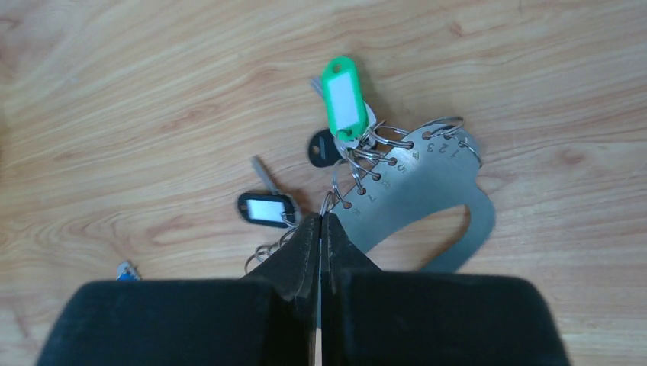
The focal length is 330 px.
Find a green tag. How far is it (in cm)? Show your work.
Location: (340, 78)
Edge pixels: (336, 58), (351, 140)
Apparent size = sqrt((351 - 336)^2 + (140 - 58)^2) = 83 px
True size ≈ 4.5 cm
Depth = focal length * true size / apparent size = 330 * 4.5 / 83 = 17.9 cm
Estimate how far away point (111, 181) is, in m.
0.272
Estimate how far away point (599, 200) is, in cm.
15.4
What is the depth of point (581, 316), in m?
0.164
